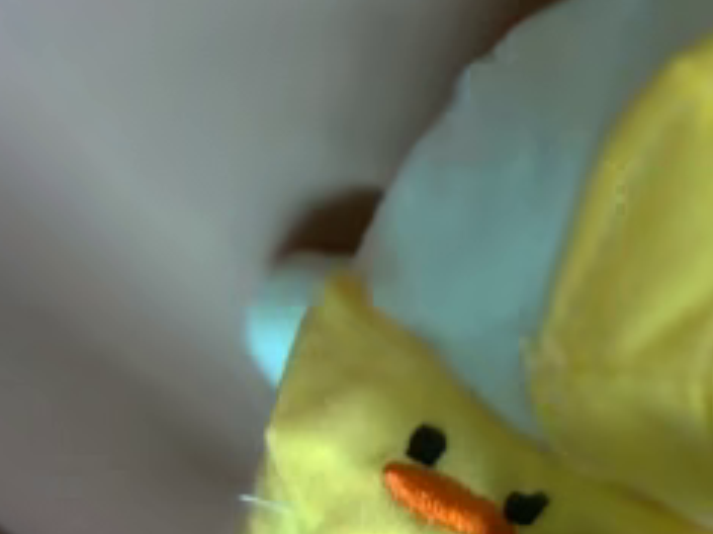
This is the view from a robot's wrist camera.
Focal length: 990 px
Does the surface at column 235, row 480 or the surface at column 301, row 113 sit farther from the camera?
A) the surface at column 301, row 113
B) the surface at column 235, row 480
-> B
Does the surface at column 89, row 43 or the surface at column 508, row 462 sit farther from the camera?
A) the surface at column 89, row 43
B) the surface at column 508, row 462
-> A
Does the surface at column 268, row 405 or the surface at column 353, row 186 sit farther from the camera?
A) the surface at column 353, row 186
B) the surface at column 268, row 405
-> B
